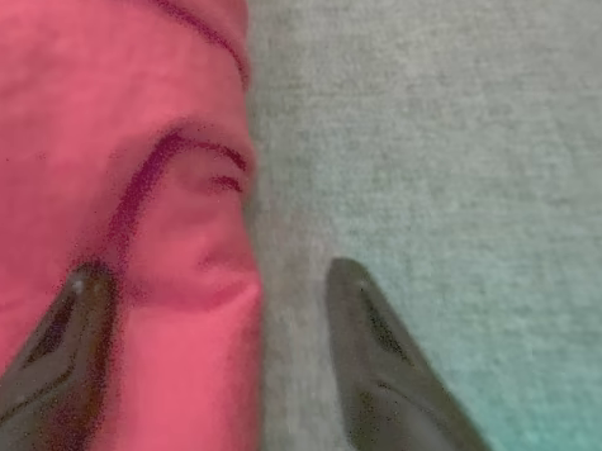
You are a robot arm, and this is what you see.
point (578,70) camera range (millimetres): 125
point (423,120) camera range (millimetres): 117
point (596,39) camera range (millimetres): 130
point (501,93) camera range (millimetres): 122
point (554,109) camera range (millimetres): 119
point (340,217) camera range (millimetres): 107
